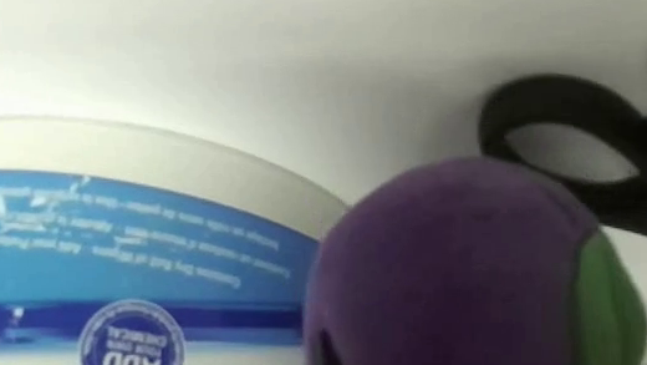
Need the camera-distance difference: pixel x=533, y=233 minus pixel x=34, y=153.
Approx. -76 millimeters
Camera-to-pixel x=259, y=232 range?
Approx. 229 millimeters
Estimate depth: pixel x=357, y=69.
Approx. 195 millimeters
